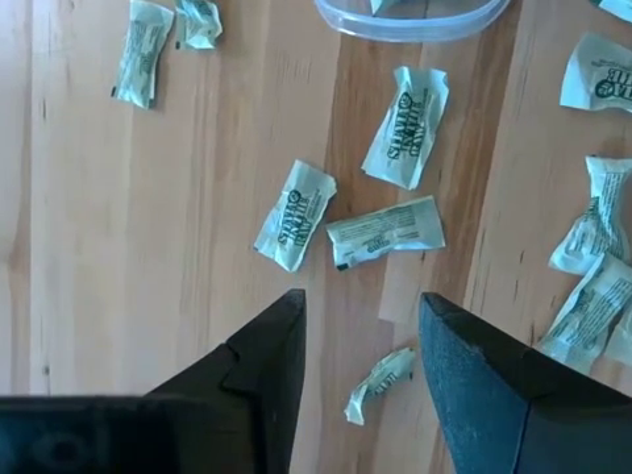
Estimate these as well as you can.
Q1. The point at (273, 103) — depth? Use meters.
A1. Approx. 0.248 meters.

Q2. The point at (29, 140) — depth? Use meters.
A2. Approx. 0.312 meters.

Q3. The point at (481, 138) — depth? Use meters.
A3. Approx. 0.214 meters.

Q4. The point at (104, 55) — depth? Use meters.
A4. Approx. 0.283 meters.

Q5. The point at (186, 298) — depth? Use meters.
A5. Approx. 0.284 meters.

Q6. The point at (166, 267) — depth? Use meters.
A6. Approx. 0.286 meters.

